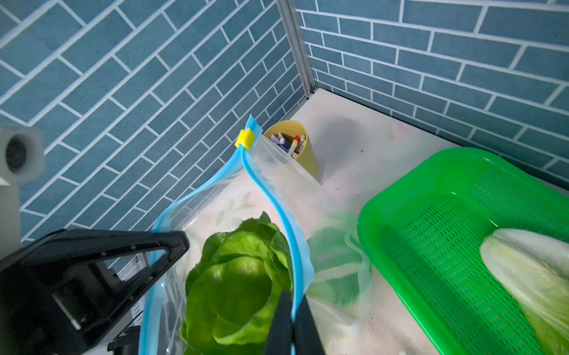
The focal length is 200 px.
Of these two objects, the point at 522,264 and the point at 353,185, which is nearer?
the point at 522,264

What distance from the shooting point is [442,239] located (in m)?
0.388

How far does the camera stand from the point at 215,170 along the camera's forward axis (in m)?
0.669

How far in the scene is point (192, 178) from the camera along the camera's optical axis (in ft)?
2.064

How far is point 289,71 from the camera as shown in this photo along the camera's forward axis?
2.173 feet

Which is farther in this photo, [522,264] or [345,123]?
[345,123]

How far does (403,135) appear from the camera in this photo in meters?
0.514

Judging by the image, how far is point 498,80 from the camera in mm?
333

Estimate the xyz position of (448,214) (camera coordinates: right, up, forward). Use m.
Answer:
(0.323, -0.056, 0.400)

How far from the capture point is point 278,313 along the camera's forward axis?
7.7 cm

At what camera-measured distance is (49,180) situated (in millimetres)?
416

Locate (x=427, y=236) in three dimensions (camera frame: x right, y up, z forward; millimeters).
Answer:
(279, -98, 397)

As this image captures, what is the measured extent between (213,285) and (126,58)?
0.481 metres

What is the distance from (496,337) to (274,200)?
0.443 meters

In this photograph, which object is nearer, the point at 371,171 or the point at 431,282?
the point at 431,282

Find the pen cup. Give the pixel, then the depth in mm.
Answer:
(308, 161), 433 mm

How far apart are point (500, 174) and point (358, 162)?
257 millimetres

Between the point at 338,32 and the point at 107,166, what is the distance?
630 millimetres
